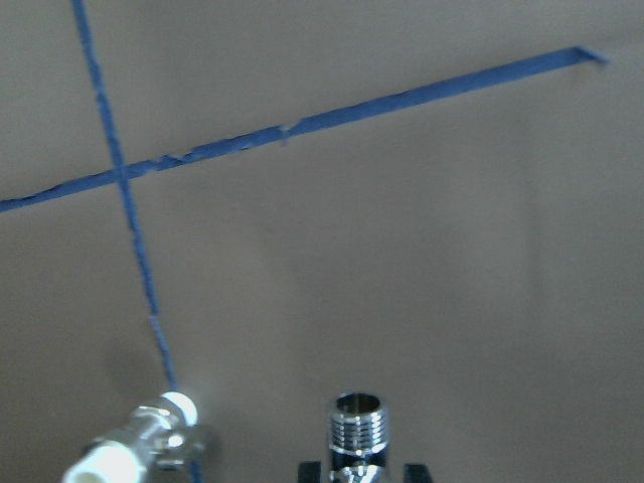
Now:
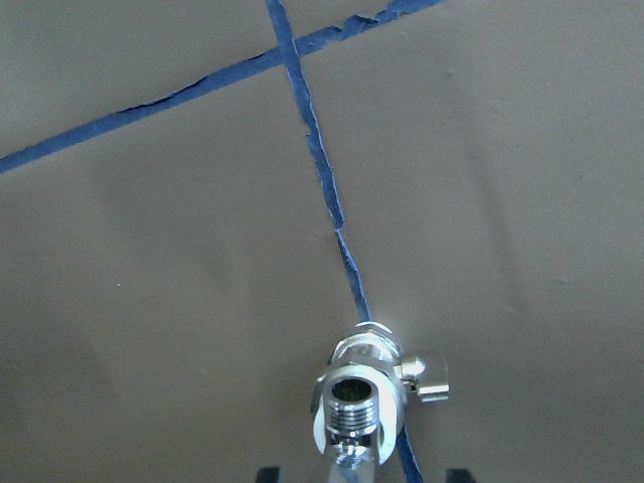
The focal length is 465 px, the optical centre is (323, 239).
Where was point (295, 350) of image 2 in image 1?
[118, 407]
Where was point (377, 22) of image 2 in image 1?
[184, 161]
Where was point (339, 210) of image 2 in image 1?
[153, 301]
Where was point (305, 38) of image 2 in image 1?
[132, 166]
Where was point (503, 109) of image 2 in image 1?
[272, 240]
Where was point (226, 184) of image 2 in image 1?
[72, 270]
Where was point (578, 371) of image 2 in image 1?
[322, 449]
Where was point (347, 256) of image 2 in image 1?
[159, 338]
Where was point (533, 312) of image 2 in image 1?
[291, 399]
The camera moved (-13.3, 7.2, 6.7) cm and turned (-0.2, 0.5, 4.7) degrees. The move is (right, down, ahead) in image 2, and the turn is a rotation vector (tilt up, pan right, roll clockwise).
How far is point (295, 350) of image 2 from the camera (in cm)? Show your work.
Match in image 1: (118, 407)
Lens distortion: small
Without the rotation = (118, 407) rotated by (0.2, -0.5, -4.7) degrees = (128, 422)
Parallax in x = 128 - 295 = -167 px
Pixels from centre = 128 - 323 = -195 px
Depth = (focal length * move right - pixels from centre * move ahead) / parallax = (465 * (-13.3) - (-195) * 6.7) / (-167) = (-6184.5 - (-1306.5)) / (-167) = -4878 / (-167) = 29.2 cm
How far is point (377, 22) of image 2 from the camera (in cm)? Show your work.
Match in image 1: (184, 161)
Lens distortion: small
Without the rotation = (184, 161) rotated by (0.2, -0.5, -4.7) degrees = (173, 171)
Parallax in x = 173 - 377 = -204 px
Pixels from centre = 173 - 323 = -150 px
Depth = (focal length * move right - pixels from centre * move ahead) / parallax = (465 * (-13.3) - (-150) * 6.7) / (-204) = (-6184.5 - (-1005)) / (-204) = -5179.5 / (-204) = 25.4 cm
